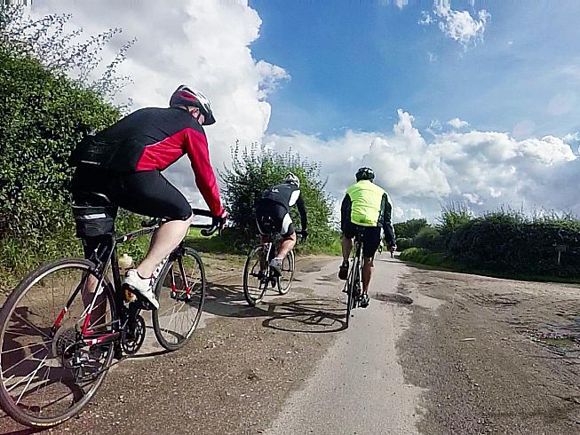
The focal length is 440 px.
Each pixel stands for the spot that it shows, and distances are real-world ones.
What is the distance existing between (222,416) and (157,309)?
1003 millimetres

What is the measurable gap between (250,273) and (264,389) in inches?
104

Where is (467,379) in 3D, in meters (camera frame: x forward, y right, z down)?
(3.70, 1.48, 1.35)

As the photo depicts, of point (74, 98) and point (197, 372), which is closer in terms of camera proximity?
point (197, 372)

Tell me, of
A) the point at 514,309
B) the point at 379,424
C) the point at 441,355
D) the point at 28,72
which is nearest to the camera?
the point at 379,424

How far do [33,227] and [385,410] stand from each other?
455cm

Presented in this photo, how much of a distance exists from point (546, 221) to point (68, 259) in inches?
662

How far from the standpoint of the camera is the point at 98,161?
2.85 m

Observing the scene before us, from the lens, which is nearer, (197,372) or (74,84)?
(197,372)

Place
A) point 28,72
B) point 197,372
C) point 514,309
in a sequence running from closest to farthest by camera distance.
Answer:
point 197,372
point 28,72
point 514,309

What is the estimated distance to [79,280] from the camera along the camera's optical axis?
277cm

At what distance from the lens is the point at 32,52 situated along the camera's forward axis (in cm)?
562

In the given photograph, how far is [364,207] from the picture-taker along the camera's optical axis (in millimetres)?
5601

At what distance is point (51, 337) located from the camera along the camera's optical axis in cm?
260

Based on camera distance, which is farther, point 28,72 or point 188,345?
point 28,72

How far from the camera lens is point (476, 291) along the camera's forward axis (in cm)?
854

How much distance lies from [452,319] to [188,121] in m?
4.55

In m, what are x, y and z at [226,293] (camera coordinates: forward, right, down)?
(6.51, -0.94, 1.11)

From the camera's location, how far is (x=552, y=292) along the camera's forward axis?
908 centimetres

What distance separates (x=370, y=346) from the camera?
14.7ft

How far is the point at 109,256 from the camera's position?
2970 mm

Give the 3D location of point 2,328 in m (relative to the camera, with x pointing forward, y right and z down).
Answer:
(2.27, -1.47, 0.57)

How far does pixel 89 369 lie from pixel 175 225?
108 cm
